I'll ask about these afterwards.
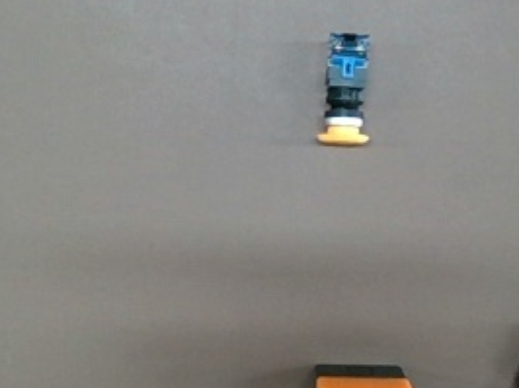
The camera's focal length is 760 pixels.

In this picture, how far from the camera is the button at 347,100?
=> 0.559 meters.
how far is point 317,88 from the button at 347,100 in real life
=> 0.042 meters.
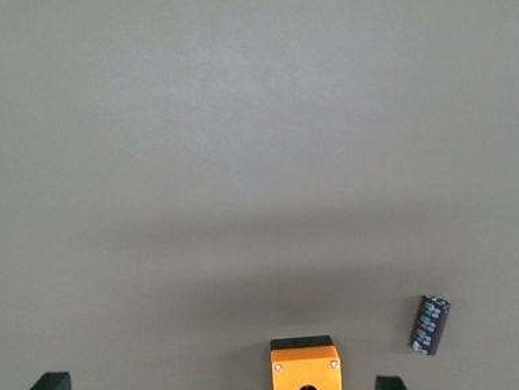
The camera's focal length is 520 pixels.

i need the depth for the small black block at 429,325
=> 0.573 meters.
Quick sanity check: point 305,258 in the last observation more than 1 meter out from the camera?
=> No.
